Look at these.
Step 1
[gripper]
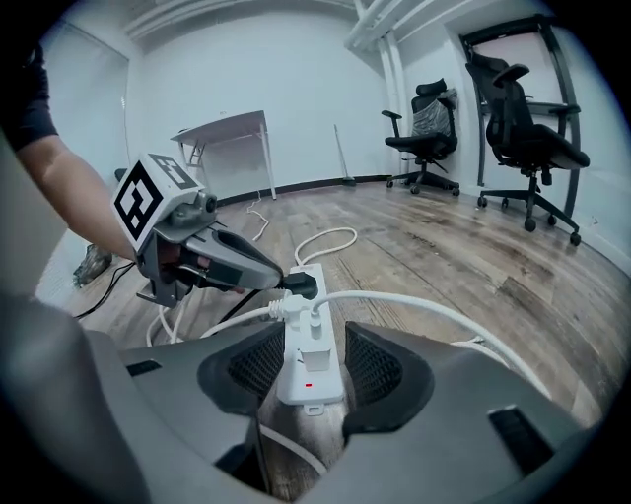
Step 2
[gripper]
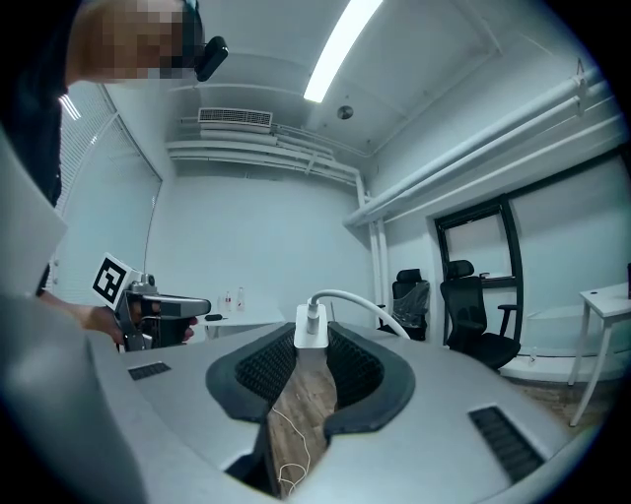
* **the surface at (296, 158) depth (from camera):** 207 centimeters
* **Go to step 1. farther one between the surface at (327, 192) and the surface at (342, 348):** The surface at (327, 192)
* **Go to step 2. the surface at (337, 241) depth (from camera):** 247 centimeters
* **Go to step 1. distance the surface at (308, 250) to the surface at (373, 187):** 138 centimeters
